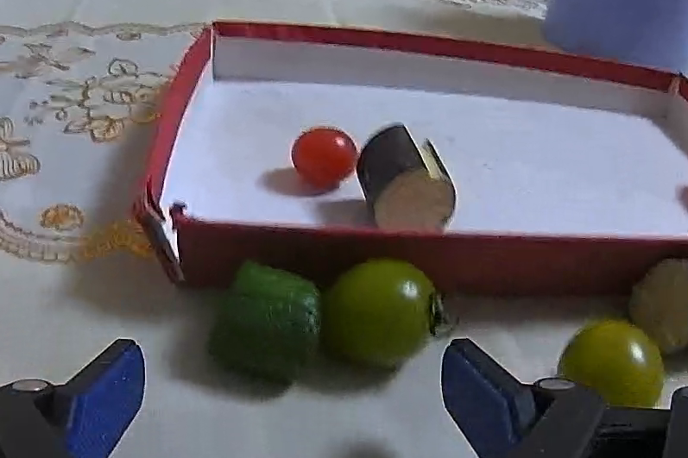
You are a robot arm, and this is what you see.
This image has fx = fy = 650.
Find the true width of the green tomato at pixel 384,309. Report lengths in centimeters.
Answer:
About 3.7 centimeters.
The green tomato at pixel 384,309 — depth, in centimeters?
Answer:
About 18.4 centimeters.
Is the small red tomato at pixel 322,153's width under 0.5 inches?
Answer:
No.
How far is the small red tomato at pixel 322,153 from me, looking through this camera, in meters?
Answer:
About 0.274 meters.
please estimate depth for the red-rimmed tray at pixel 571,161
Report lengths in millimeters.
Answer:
About 325 millimeters.
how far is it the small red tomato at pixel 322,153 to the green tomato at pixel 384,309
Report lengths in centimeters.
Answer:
About 10.4 centimeters.
